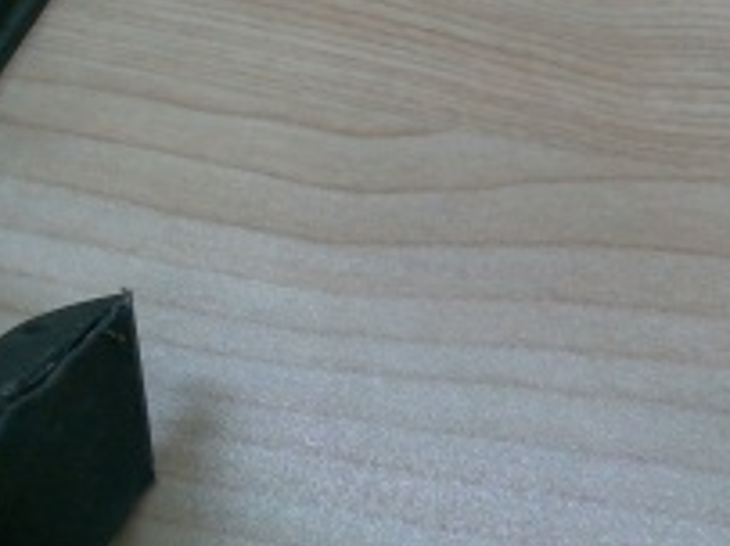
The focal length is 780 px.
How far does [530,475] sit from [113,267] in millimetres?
63

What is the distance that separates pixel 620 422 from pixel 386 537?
3.2 centimetres

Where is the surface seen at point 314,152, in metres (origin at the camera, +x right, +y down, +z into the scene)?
(-0.007, -0.018, 0.118)

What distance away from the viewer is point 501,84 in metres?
0.121

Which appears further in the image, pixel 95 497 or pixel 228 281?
pixel 228 281

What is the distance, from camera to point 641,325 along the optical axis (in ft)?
0.329

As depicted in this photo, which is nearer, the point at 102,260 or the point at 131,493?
the point at 131,493

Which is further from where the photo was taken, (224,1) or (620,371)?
(224,1)

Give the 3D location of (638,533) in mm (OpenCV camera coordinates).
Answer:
(32, 31, 89)

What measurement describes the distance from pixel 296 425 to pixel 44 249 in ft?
0.150

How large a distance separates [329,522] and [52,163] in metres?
0.069

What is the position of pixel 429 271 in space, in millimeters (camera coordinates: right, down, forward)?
(9, 0, 107)

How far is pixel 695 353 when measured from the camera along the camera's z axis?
0.098 m

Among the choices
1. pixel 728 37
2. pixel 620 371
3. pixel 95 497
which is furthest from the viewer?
pixel 728 37

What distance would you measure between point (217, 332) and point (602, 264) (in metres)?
0.053

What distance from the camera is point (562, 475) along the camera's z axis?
93 mm

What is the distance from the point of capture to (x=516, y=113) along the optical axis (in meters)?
0.118

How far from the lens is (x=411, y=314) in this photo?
0.343 ft

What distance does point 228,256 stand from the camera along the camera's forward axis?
0.367 feet

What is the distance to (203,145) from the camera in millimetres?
121

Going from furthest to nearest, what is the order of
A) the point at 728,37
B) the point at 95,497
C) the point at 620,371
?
1. the point at 728,37
2. the point at 620,371
3. the point at 95,497

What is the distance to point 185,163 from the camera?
0.120 metres
